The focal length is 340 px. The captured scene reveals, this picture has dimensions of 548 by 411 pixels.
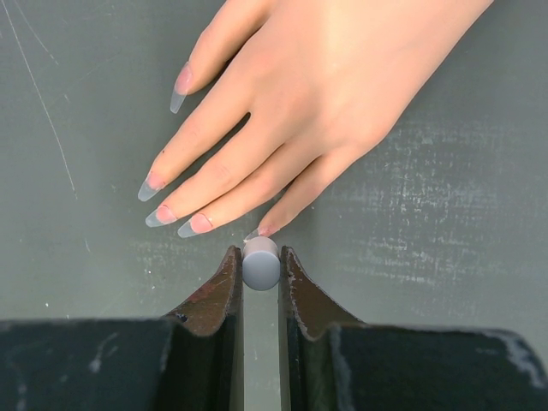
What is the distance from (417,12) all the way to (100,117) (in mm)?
158

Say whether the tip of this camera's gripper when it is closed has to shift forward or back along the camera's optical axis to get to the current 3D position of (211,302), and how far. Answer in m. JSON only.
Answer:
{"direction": "back", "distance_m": 0.062}

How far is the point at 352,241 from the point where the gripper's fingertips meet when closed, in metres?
0.05

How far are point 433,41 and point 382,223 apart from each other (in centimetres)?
8.3

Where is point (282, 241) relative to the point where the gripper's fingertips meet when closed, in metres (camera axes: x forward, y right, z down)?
(0.029, 0.009, -0.003)

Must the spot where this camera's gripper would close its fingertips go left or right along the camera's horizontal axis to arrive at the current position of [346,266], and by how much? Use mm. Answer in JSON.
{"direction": "right", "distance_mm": 42}

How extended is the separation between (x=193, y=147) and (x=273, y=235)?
0.06 m

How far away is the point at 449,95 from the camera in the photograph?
0.15 metres

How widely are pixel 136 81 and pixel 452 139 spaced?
0.518 feet

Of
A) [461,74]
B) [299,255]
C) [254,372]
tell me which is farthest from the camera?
[254,372]

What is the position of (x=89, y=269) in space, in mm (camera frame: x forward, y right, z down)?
(202, -112, 37)

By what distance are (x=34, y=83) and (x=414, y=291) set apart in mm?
232

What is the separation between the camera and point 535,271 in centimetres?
16.1

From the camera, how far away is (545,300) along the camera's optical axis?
0.536ft

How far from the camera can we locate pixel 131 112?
176mm

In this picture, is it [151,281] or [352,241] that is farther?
[151,281]

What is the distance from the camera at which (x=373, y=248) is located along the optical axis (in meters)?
0.17

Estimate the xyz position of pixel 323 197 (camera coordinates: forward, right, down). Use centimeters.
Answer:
(17.0, 2.5, -0.6)

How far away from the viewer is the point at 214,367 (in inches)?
1.99

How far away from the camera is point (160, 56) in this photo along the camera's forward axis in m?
0.17

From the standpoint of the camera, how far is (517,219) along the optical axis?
157 mm

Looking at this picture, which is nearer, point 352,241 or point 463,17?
point 463,17

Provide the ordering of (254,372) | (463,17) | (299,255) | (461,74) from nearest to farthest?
(463,17) < (461,74) < (299,255) < (254,372)

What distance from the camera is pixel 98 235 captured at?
0.20m

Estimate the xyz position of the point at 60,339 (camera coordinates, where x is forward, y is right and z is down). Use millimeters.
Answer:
(33, -22, 13)

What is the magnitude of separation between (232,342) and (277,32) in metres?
0.11
